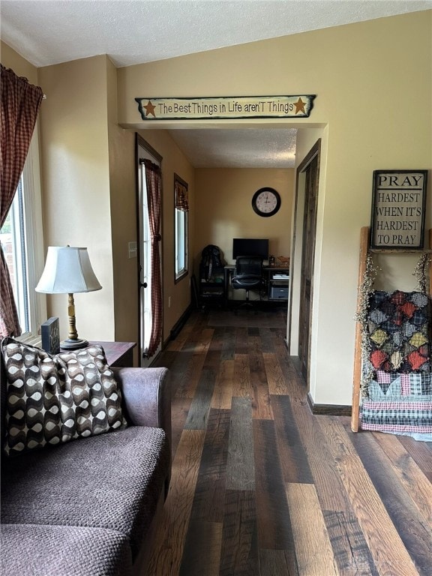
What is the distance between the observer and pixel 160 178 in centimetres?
366

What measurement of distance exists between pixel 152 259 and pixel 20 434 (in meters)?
2.26

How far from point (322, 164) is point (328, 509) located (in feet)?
6.99

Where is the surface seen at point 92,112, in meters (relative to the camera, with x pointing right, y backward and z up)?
(-0.79, -2.32, 1.13)

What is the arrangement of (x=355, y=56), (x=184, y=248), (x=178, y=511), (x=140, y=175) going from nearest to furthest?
1. (x=178, y=511)
2. (x=355, y=56)
3. (x=140, y=175)
4. (x=184, y=248)

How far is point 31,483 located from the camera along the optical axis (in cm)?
124

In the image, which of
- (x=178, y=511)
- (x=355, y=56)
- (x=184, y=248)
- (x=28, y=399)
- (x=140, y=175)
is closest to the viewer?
(x=28, y=399)

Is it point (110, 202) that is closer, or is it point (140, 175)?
point (110, 202)

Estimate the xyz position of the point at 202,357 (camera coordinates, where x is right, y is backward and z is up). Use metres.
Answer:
(-0.15, -3.85, -0.74)

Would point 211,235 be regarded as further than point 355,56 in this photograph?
Yes

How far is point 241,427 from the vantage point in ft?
8.05

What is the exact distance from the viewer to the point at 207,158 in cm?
557

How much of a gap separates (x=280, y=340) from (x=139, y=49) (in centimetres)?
335

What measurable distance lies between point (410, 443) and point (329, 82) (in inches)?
94.5

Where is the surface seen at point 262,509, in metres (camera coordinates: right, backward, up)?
(0.22, -1.73, -1.06)

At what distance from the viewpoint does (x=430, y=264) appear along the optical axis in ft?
7.95

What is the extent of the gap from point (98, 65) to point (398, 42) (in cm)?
192

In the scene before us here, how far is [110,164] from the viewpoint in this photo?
2.37m

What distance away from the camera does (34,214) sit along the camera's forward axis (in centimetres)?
232

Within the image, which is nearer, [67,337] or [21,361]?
[21,361]

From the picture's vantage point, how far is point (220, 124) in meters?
2.46

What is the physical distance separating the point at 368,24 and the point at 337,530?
114 inches

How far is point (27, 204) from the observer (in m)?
2.26
